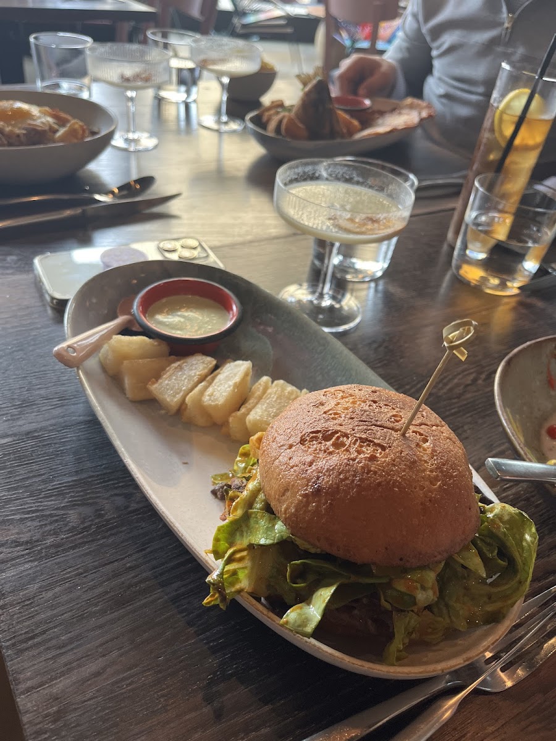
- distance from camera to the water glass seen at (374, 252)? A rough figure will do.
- 62 centimeters
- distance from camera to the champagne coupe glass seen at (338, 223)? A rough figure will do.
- 53 centimeters
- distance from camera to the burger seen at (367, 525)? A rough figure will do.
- 35 centimeters
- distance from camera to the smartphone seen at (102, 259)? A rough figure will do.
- 57 centimeters
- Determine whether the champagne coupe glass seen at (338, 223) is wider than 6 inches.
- no
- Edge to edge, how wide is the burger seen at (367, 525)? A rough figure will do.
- 16 centimeters
